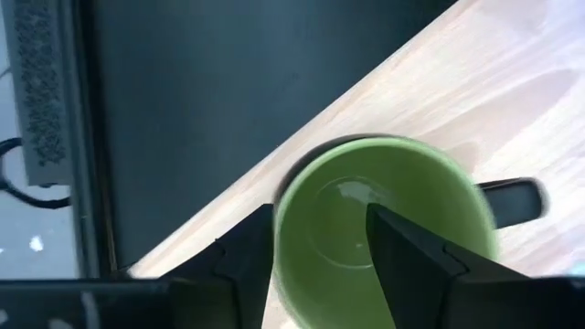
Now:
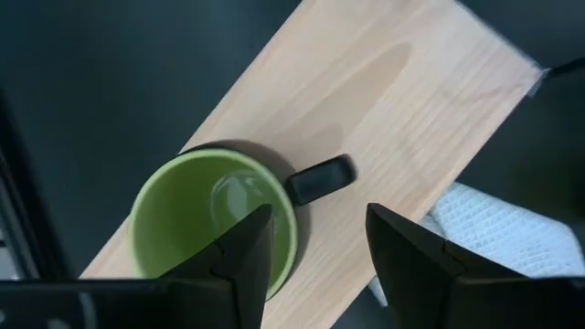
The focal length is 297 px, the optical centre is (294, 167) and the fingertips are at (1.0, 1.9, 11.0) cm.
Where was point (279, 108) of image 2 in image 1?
[407, 115]
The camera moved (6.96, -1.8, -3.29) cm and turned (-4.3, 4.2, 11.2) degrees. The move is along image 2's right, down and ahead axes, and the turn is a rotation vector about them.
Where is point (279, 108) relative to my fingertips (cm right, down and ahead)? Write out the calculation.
Match in image 1: (407, 115)
Lens distortion: small
Without the rotation = (407, 115) rotated by (4.3, -4.2, -11.2) degrees = (370, 74)
Parallax in x = 370 - 279 = 91 px
Pixels from centre = 370 - 294 = 76 px
Depth = (focal length · move right - pixels from centre · move ahead) / parallax = (297 · 6.96 - 76 · (-3.29)) / 91 = (2067.12 - (-250.04)) / 91 = 2317.16 / 91 = 25.5 cm
Right of the camera = (x - centre x) · depth / focal length = (279 - 294) · 25.5 / 297 = -1.3 cm
Down from the camera = (y - centre y) · depth / focal length = (108 - 167) · 25.5 / 297 = -5.1 cm
Offset = (right, down, depth) - fingertips = (-1.3, -5.1, 25.5) - (1.0, 1.9, 11.0) = (-2.3, -7.0, 14.5) cm
Between the fingers? no
